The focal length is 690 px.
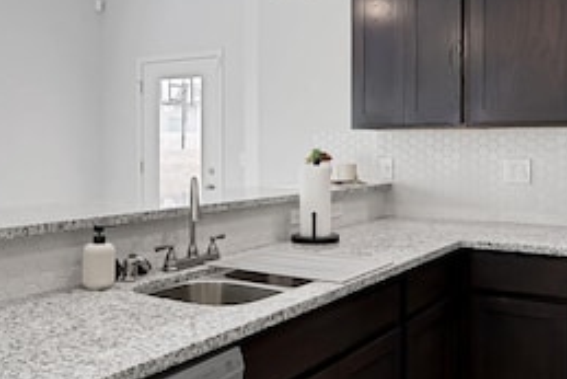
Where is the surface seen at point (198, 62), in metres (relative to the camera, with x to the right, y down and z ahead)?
(-0.78, -1.19, 6.32)

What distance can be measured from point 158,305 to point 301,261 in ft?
2.34

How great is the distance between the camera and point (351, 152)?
13.4 feet

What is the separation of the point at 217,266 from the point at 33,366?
1.08m

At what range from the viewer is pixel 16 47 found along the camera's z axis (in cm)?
636

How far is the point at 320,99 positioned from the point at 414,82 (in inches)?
36.1

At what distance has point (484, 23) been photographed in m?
3.14

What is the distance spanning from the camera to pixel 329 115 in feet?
13.6

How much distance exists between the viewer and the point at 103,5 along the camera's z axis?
7.07 metres

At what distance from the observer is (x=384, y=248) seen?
280 cm

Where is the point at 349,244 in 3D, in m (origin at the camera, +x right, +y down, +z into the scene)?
(0.28, 0.22, 2.93)

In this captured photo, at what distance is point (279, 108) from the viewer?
4363mm

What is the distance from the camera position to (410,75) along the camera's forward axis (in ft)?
11.1

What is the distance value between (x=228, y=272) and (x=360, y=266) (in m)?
0.45

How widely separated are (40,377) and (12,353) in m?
0.19

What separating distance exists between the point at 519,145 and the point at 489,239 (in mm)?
751

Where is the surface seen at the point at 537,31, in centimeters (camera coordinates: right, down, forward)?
(114, -71, 301)

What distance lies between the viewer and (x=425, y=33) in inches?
130
